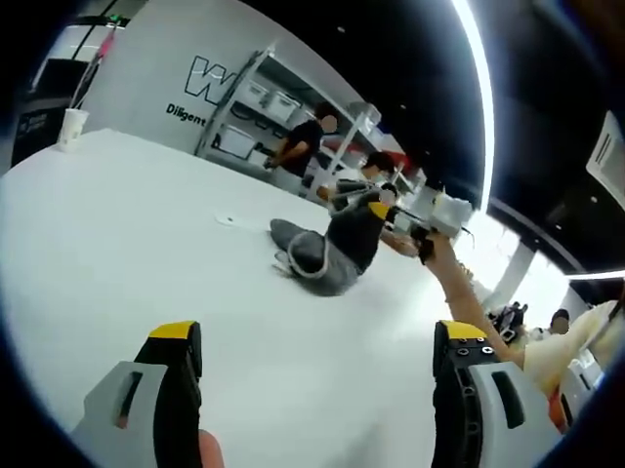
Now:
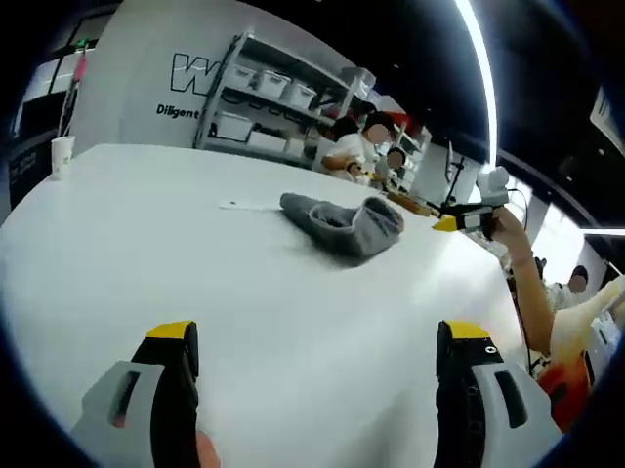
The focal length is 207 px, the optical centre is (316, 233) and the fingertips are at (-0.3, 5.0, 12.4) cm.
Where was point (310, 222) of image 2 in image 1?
[293, 248]
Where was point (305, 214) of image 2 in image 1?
[290, 239]
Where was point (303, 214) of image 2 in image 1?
[289, 239]
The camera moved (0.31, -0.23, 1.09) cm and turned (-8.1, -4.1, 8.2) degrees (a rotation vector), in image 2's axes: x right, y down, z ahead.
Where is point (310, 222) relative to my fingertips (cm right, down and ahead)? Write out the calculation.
In image 1: (293, 248)
Lens distortion: small
Corrected for the turn = (293, 248) rotated by (8.1, 4.1, -8.2) degrees = (308, 221)
Shift in x = 308 - 310 = -2 px, too small to triangulate
Depth ≈ 31.5 cm
Right of the camera = (x - centre x) * depth / focal length = (310 - 316) * 31.5 / 207 = -0.9 cm
Down from the camera = (y - centre y) * depth / focal length = (222 - 233) * 31.5 / 207 = -1.7 cm
From the fingertips = (right, down, depth) - fingertips = (-0.9, -1.7, 31.5) - (-0.3, 5.0, 12.4) = (-0.6, -6.7, 19.1) cm
Would closing now pinch that exact spot? no
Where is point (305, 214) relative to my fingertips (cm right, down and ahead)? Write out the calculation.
In image 1: (290, 239)
Lens distortion: small
Corrected for the turn = (290, 239) rotated by (8.1, 4.1, -8.2) degrees = (304, 212)
Shift in y = 212 - 214 = -2 px, too small to triangulate
Depth ≈ 33.8 cm
Right of the camera = (x - centre x) * depth / focal length = (305 - 316) * 33.8 / 207 = -1.8 cm
Down from the camera = (y - centre y) * depth / focal length = (214 - 233) * 33.8 / 207 = -3.1 cm
From the fingertips = (right, down, depth) - fingertips = (-1.8, -3.1, 33.8) - (-0.3, 5.0, 12.4) = (-1.5, -8.1, 21.4) cm
Would closing now pinch that exact spot? no
